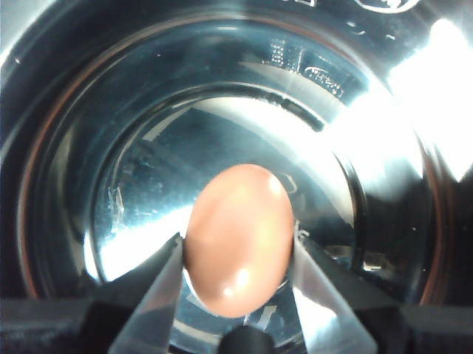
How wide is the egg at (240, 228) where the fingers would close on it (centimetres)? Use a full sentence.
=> The egg at (240, 228) has a width of 3.8 centimetres.
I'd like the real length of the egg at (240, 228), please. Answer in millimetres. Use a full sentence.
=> The estimate for the length of the egg at (240, 228) is 56 millimetres.
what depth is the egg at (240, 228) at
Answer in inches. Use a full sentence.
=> Looking through the camera, the egg at (240, 228) is about 4.4 inches away.
